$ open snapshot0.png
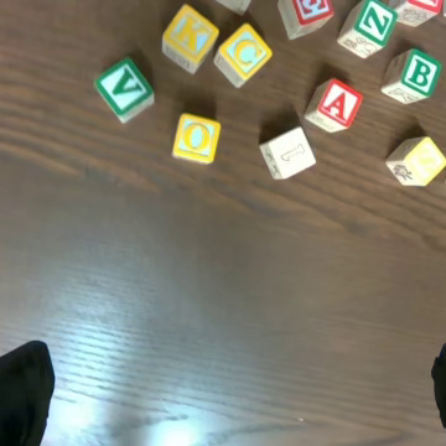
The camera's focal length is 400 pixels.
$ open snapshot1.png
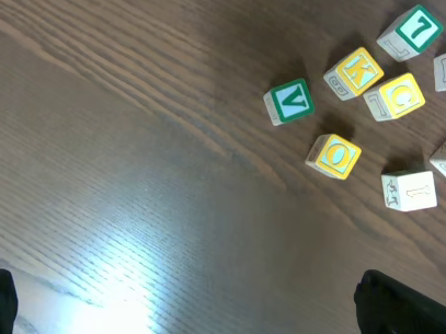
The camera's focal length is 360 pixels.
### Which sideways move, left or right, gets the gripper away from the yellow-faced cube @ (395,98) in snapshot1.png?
left

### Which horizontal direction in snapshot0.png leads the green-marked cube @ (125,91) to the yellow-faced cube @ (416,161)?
right

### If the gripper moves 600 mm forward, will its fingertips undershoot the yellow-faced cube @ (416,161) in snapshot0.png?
no

